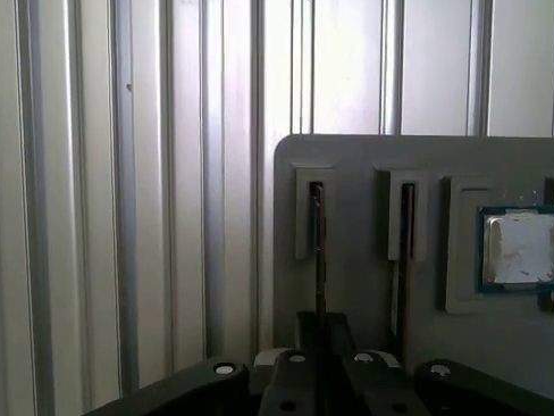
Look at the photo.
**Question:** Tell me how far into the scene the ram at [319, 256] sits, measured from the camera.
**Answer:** 176 mm.

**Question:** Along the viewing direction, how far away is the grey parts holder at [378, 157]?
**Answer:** 188 mm.

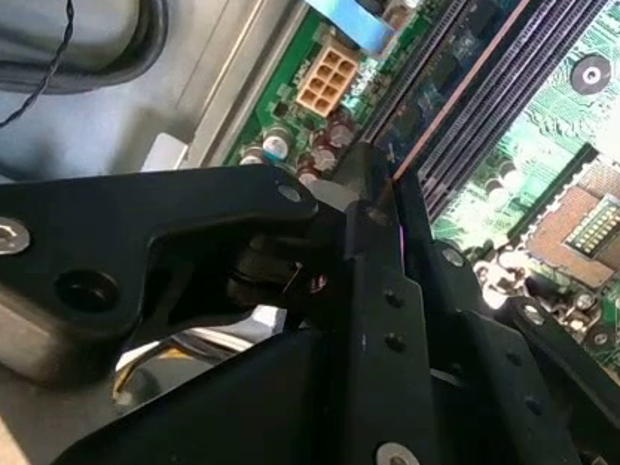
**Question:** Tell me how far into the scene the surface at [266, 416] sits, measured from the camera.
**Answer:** 73 mm.

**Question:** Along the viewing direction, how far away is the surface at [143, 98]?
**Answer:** 193 mm.

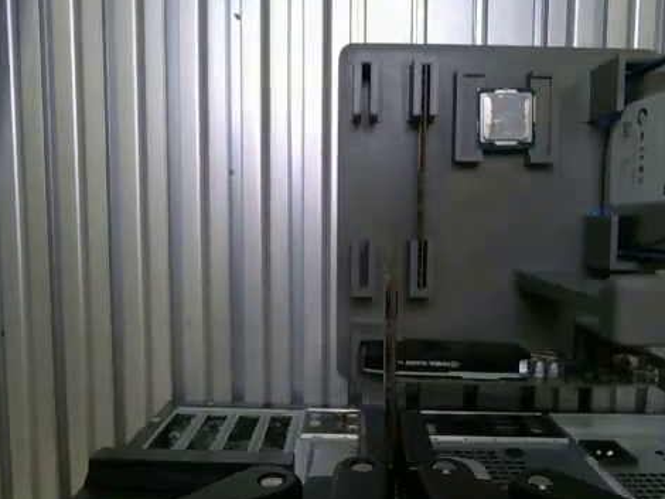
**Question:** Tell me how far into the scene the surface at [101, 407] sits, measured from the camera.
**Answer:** 372 mm.

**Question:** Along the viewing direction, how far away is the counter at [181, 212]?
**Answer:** 366 mm.

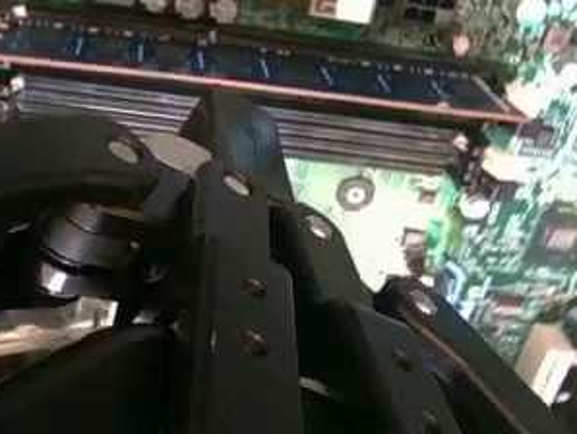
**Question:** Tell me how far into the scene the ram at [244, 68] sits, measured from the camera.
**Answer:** 186 mm.

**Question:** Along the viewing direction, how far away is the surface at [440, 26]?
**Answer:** 213 mm.

